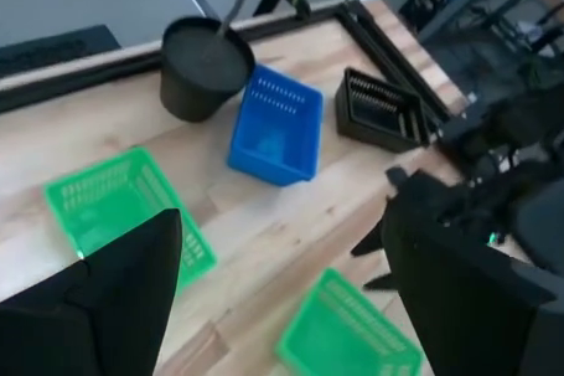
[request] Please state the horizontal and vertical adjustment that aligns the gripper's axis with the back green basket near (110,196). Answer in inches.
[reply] left: 6.5 / down: 5.6
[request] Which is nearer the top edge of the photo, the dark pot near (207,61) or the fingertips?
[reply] the dark pot near (207,61)
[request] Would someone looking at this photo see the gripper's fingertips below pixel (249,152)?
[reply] yes
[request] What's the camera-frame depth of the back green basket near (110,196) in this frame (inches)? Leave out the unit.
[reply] 18.0
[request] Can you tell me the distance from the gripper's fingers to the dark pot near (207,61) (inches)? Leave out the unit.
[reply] 16.7
